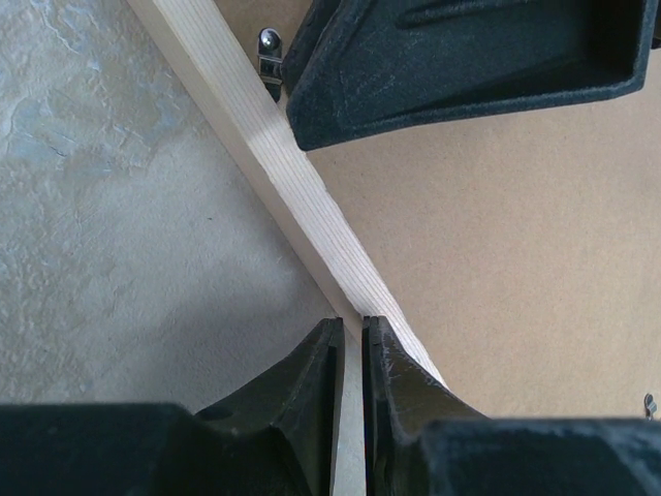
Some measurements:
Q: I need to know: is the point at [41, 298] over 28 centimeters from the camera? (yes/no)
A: no
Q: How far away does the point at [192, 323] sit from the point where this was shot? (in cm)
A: 14.3 centimeters or so.
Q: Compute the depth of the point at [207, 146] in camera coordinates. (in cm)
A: It's about 14.1 centimeters away.
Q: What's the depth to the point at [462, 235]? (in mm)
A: That's 181 millimeters.
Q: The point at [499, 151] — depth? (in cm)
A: Somewhere near 18.7 centimeters.
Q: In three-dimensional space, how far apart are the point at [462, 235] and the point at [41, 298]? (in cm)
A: It comes to 14.4 centimeters.
